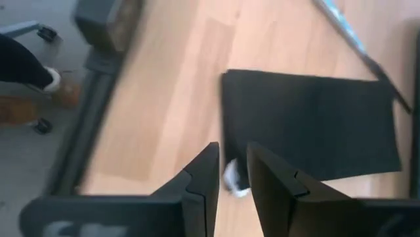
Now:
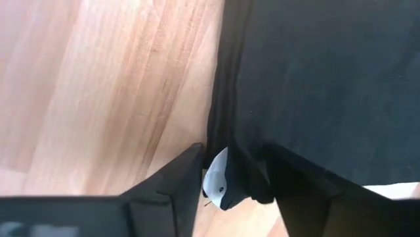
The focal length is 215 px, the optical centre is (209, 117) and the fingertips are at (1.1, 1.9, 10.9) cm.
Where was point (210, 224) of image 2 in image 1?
[235, 214]
